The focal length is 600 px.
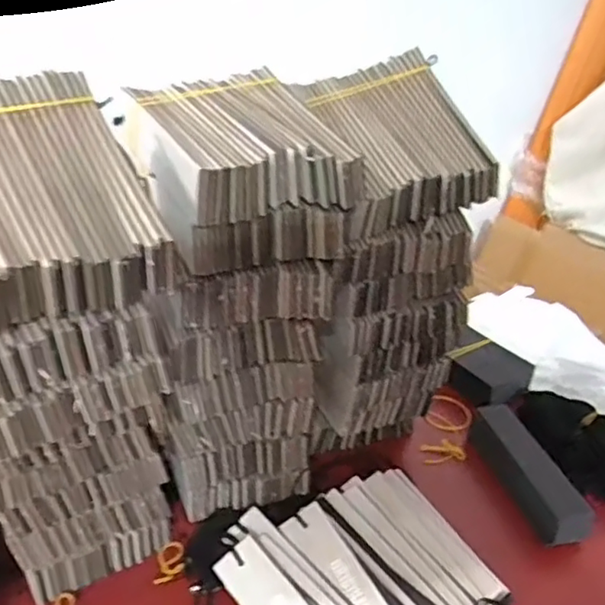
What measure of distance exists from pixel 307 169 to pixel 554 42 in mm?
1225

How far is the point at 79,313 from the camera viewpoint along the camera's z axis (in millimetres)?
252

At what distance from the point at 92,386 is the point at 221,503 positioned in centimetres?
20.1

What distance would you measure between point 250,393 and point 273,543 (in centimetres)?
10.9

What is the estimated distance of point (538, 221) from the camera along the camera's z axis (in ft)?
4.173

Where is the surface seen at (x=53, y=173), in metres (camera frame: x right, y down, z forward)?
(-0.108, -0.056, 0.260)

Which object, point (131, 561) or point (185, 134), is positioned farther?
point (131, 561)

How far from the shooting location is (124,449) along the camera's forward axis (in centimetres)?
34.4

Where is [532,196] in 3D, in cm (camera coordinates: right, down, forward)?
(49.0, -22.6, 128.1)

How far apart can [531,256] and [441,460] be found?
829mm

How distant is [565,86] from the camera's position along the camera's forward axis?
50.48 inches

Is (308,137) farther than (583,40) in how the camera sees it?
No

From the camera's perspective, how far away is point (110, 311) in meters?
0.257

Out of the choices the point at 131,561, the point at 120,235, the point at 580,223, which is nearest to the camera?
the point at 120,235

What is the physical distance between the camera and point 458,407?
600 mm

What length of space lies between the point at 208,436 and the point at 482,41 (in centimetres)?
142.1

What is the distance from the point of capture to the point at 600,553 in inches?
18.88

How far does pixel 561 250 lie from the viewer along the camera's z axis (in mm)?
1173

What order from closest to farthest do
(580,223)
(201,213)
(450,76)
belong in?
(201,213) → (580,223) → (450,76)

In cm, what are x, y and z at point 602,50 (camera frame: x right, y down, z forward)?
(63.0, -53.0, 126.1)

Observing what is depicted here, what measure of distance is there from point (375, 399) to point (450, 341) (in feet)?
0.247

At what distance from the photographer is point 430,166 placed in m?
0.362

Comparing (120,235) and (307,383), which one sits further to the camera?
(307,383)
